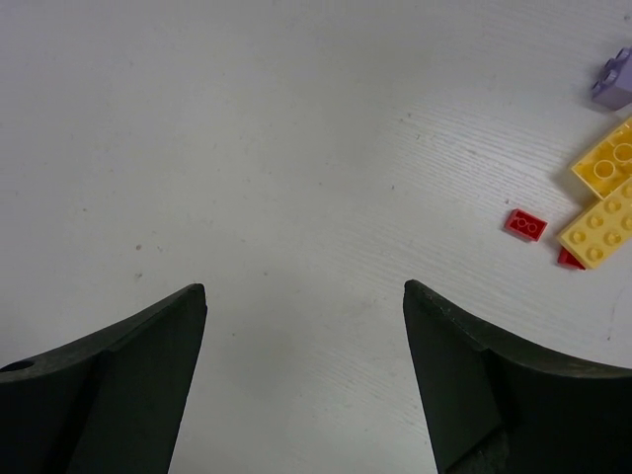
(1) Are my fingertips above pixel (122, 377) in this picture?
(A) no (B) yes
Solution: B
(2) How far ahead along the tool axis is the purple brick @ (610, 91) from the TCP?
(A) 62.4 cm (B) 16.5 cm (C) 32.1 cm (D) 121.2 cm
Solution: B
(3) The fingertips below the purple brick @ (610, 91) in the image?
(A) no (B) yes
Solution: B
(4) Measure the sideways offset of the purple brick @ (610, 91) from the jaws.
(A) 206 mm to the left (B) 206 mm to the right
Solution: B
